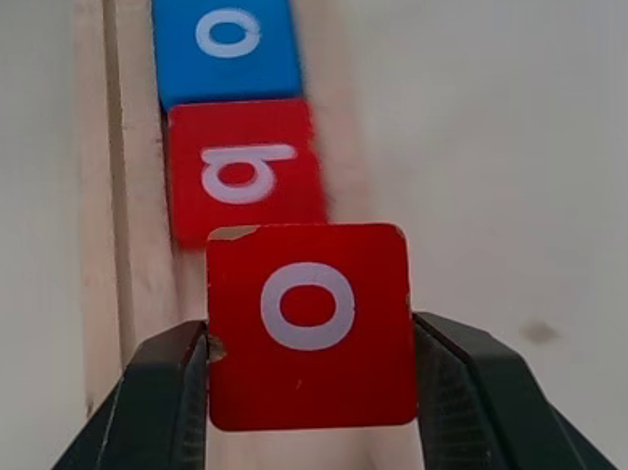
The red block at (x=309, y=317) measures 3.0 centimetres across.
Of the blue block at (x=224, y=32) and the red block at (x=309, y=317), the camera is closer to the red block.
